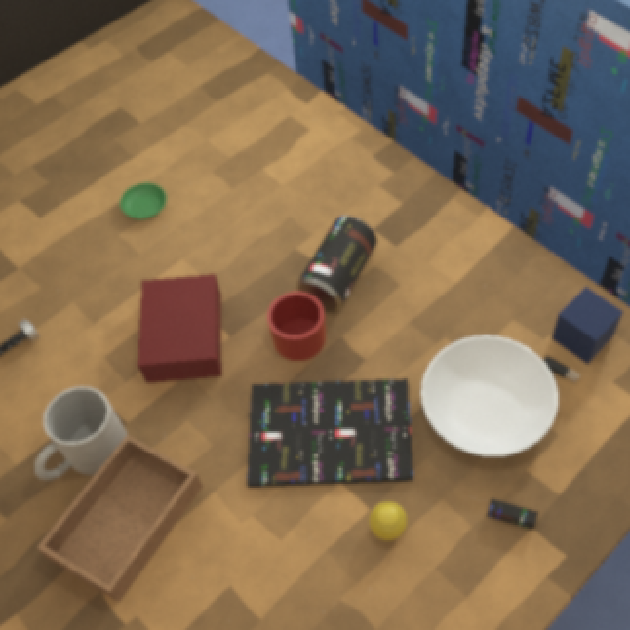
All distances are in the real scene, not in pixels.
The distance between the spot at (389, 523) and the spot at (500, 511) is 5.2 inches.
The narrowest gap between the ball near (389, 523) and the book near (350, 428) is 1.5 inches.
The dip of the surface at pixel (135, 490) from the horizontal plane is 0 deg.
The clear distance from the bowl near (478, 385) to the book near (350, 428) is 1.0 inches.
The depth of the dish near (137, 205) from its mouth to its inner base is 0.5 inches.
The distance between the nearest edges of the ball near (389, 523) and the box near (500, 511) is 3.7 inches.
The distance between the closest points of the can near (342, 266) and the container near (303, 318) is 0.5 inches.
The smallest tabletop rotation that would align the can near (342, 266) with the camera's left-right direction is 64 deg.
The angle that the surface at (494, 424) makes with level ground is 0 deg.
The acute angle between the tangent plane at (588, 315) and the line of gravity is 90 deg.
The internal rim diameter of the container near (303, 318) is 2.5 inches.
